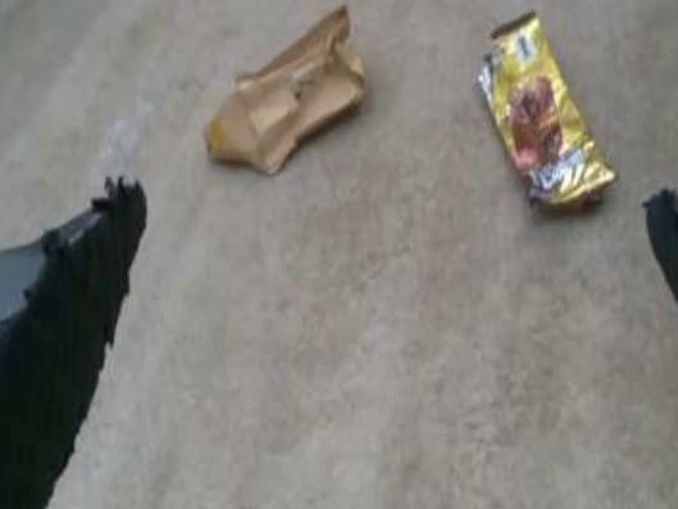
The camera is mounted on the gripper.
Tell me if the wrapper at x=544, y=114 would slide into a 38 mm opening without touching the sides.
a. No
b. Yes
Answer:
a
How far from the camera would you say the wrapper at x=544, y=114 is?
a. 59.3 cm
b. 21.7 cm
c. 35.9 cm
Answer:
a
